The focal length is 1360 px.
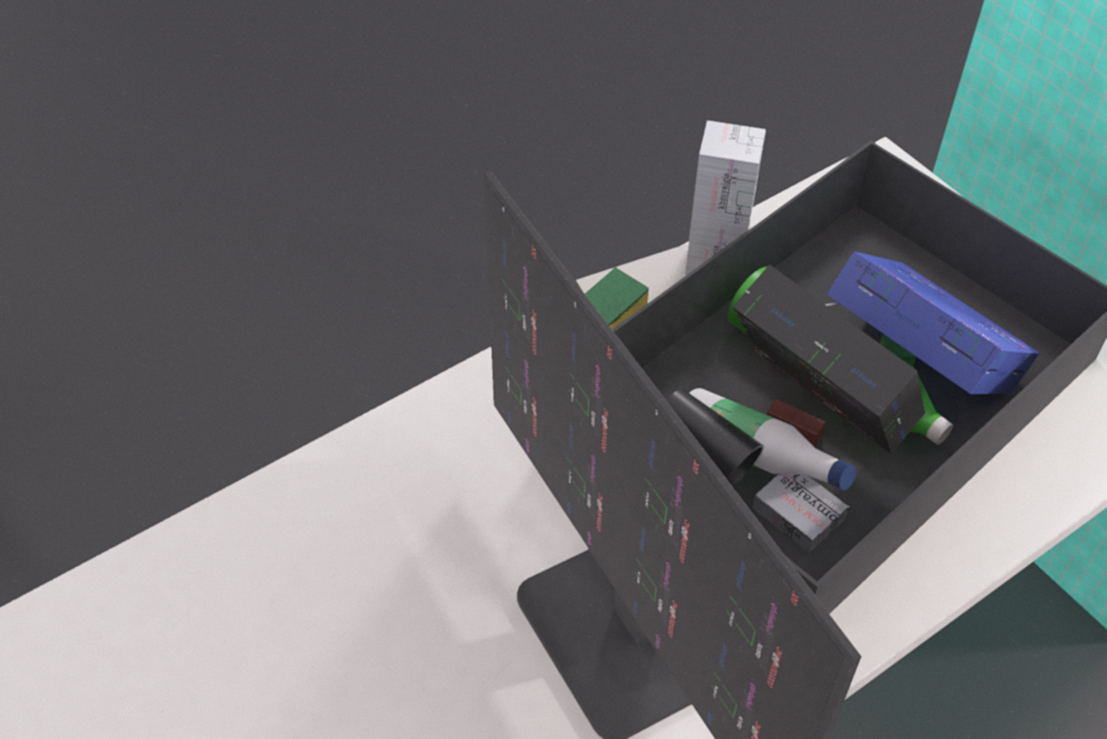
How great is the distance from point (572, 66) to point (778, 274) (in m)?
2.00

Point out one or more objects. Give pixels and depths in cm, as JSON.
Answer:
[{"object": "block", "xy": [798, 420], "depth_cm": 167.3}]

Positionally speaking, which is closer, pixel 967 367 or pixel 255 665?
pixel 255 665

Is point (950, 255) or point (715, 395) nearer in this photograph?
point (715, 395)

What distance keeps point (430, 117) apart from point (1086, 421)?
196.5 cm

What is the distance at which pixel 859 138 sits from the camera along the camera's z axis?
3.25 meters

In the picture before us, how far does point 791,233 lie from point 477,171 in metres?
1.43

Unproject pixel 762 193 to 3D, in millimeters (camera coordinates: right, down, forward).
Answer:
(480, -404, 3129)

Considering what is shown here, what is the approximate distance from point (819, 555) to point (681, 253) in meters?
0.51

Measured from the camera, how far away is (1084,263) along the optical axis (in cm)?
206.8

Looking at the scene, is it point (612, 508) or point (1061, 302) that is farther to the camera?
point (1061, 302)

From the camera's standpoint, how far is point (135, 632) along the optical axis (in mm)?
1520

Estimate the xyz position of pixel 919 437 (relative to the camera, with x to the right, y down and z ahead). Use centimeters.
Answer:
(45.7, 8.5, 169.8)

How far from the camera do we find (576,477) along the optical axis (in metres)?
1.44

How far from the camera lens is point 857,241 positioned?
1914 millimetres

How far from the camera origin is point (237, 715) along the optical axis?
4.787 feet

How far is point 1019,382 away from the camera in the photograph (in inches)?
68.31

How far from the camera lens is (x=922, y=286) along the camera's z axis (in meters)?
1.71
